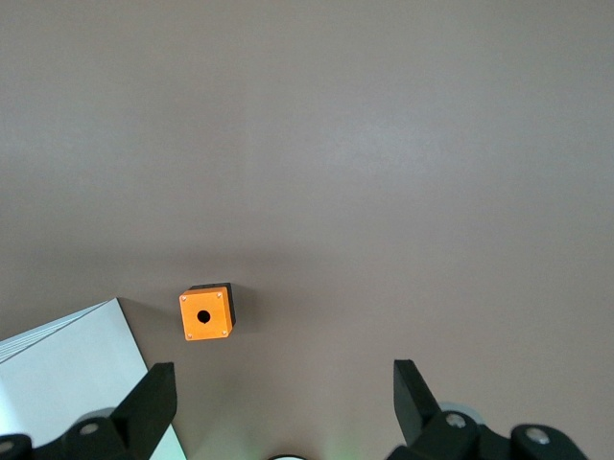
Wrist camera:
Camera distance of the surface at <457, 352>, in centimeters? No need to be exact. Close to 67 centimeters.
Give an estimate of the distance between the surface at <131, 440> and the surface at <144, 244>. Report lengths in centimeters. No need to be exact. My estimate is 60 centimeters.
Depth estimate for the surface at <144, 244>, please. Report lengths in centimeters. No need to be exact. 66 centimeters.
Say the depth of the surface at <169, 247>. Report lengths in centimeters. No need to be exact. Looks like 66 centimeters.
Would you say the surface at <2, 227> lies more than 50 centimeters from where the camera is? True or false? true
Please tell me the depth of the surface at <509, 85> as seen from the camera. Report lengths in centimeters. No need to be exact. Looks like 61 centimeters.
